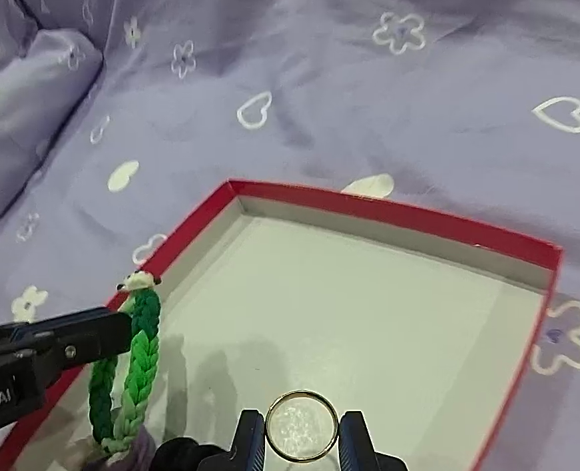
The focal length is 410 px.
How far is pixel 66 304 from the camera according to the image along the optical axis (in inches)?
11.00

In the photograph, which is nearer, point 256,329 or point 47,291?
point 256,329

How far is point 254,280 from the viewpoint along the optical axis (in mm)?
234

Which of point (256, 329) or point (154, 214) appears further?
point (154, 214)

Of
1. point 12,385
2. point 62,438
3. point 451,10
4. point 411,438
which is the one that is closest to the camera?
point 12,385

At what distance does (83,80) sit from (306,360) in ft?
1.853

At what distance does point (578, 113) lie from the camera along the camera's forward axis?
0.208m

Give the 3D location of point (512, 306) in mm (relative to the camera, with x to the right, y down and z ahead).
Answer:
(101, 28, 166)

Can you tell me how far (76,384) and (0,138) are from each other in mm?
430

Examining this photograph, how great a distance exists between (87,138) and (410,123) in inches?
15.93

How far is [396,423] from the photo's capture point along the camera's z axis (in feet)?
0.478

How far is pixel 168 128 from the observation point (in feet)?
1.286

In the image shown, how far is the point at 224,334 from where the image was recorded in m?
0.212

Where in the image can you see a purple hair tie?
(120, 470)

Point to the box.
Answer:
[516, 366]

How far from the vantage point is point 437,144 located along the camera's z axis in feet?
0.805

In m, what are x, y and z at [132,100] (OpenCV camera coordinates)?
(-0.189, -0.172, 0.460)

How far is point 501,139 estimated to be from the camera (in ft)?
0.734

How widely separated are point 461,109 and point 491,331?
15.8cm

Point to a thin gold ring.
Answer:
[301,394]
